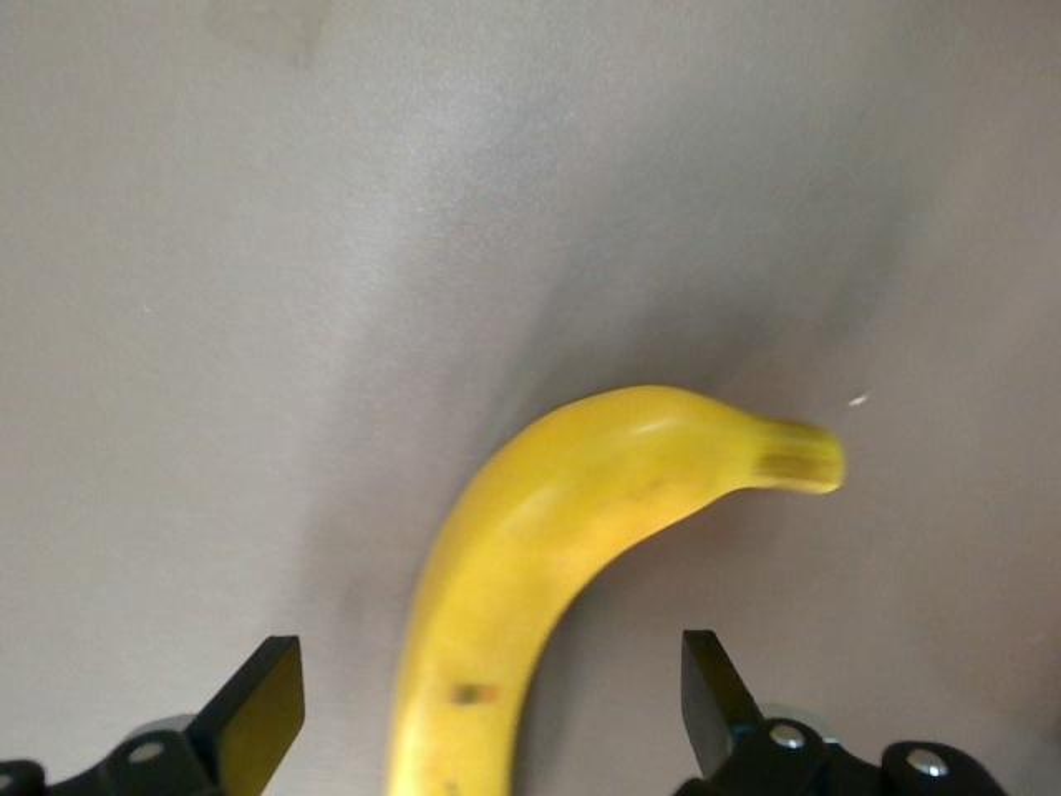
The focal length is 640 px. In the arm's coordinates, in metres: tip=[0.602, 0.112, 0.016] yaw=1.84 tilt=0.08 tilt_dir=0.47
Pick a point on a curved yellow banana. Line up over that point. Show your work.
Curved yellow banana: pixel (620, 463)
Where the gripper would land: (495, 648)
Gap right in the picture ≈ 0.032 m
Gap up in the picture ≈ 0.050 m
Picture right, in the arm's axes = (cos(yaw), sin(yaw)) = (cos(1.84), sin(1.84)) = (-0.266, 0.964)
Picture up, in the arm's axes = (-sin(yaw), cos(yaw)) = (-0.964, -0.266)
Move = gap right * picture right + gap up * picture up = 0.032 * (-0.266, 0.964) + 0.050 * (-0.964, -0.266) = (-0.057, 0.018) m
Goal = tip + move = (0.602, 0.112) + (-0.057, 0.018) = (0.545, 0.130) m
Distance to move = sqrt((-0.057)^2 + 0.018^2) = 0.060 m
Already lined up (within 0.02 m)? 0.060 >= 0.02, so no
